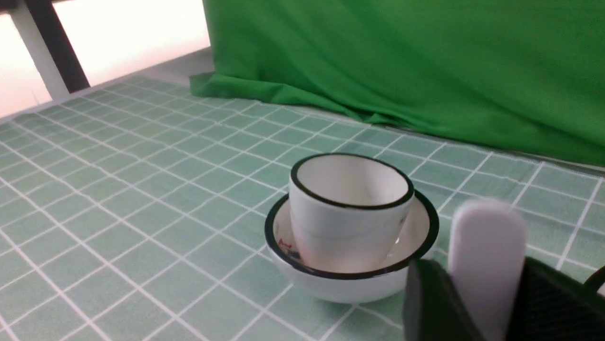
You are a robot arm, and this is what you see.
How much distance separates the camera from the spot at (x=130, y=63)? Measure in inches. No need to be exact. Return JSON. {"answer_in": 39}
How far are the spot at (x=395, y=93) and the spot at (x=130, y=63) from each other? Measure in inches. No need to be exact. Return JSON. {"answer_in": 28}
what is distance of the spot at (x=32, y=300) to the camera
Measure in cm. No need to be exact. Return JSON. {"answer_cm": 33}
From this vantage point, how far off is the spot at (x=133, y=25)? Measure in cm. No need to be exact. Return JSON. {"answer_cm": 99}
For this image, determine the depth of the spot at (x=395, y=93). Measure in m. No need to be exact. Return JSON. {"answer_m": 0.51}
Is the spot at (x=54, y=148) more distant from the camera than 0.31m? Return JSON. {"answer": true}
